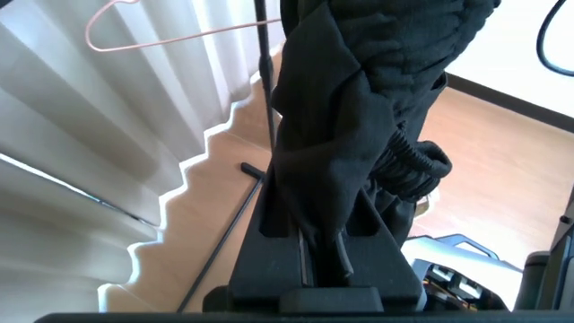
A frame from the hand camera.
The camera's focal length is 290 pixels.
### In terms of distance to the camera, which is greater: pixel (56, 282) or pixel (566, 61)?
Of pixel (56, 282) and pixel (566, 61), the camera is farther from pixel (566, 61).

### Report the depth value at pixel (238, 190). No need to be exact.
Pixel (238, 190) appears at a camera distance of 1.4 m.

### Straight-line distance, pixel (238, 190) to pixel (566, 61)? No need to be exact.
The distance separating pixel (238, 190) and pixel (566, 61) is roughly 1.5 m.

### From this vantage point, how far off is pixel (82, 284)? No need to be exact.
Pixel (82, 284) is at a depth of 1.1 m.

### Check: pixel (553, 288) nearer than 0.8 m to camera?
yes

